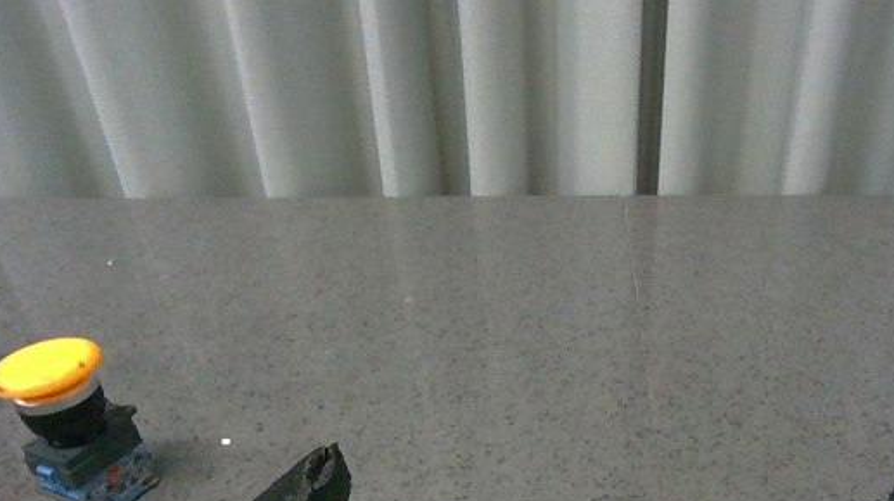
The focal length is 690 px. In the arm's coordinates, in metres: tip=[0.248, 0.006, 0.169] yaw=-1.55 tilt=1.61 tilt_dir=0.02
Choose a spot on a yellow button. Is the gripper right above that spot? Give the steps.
Yellow button: at (45, 370)
Where the gripper would land: below the picture
Error right in the picture: about -0.209 m
Error up in the picture: about 0.146 m
Picture right, in the arm's axes = (cos(yaw), sin(yaw)) = (cos(-1.55), sin(-1.55)) = (0.021, -1.000)
Picture up, in the arm's axes = (-sin(yaw), cos(yaw)) = (1.000, 0.021)
Move = error right * picture right + error up * picture up = -0.209 * (0.021, -1.000) + 0.146 * (1.000, 0.021) = (0.142, 0.212) m
New position = tip + move = (0.248, 0.006) + (0.142, 0.212) = (0.390, 0.218) m
Length of the move = sqrt(0.142^2 + 0.212^2) = 0.255 m
Lined up (within 0.02 m)? 0.255 >= 0.02, so no
